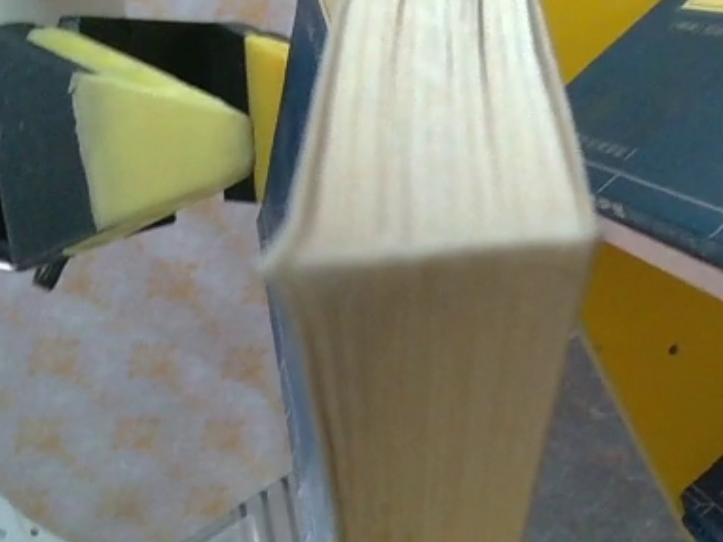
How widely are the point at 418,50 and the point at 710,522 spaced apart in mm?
394

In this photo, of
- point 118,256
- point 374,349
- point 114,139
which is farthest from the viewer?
point 118,256

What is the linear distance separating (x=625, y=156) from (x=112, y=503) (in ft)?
2.539

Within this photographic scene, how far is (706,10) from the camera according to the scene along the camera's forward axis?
0.258m

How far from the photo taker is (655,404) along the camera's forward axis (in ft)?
1.187

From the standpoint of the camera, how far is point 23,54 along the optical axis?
178mm

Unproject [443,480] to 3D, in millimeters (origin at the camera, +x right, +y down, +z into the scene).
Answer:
(6, 15, 51)

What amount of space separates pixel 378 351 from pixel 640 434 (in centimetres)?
35.9

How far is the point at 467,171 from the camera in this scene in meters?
0.048

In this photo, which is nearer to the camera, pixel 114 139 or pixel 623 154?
pixel 114 139

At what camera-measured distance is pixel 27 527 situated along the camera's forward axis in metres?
0.487

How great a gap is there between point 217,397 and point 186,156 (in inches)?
26.45

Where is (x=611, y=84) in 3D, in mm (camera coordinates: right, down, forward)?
(90, -67, 262)

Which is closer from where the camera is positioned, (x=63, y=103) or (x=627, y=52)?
(x=63, y=103)

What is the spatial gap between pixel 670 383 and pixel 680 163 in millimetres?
188

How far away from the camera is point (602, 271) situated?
1.057 feet

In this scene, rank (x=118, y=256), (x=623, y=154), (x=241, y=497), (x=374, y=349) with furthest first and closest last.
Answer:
(x=241, y=497) → (x=118, y=256) → (x=623, y=154) → (x=374, y=349)

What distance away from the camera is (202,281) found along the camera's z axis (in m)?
0.761

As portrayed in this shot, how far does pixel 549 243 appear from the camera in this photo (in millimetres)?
46

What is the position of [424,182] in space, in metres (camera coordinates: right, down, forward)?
(0.004, -0.006, 0.048)

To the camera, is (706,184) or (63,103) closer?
(63,103)

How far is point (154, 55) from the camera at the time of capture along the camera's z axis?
249 millimetres
